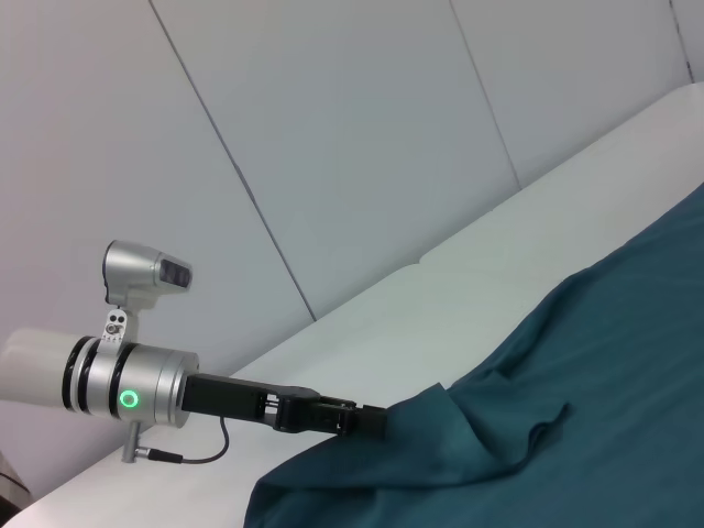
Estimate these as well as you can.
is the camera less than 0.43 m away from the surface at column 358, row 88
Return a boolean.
false
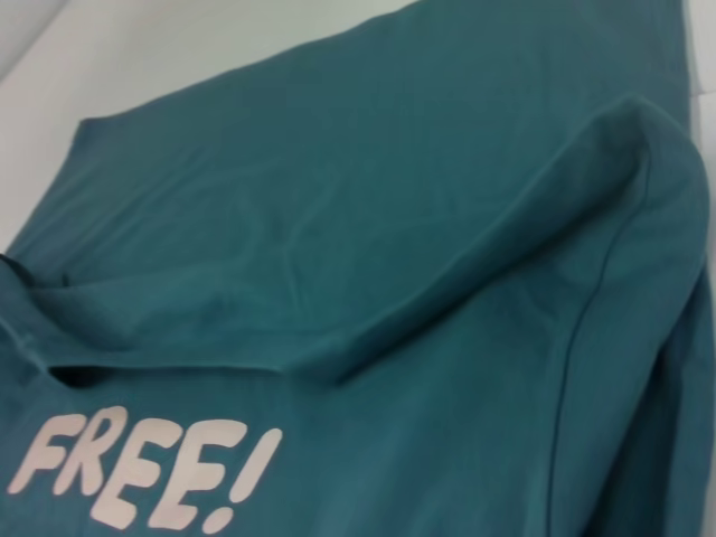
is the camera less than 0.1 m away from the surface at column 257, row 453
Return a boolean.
false
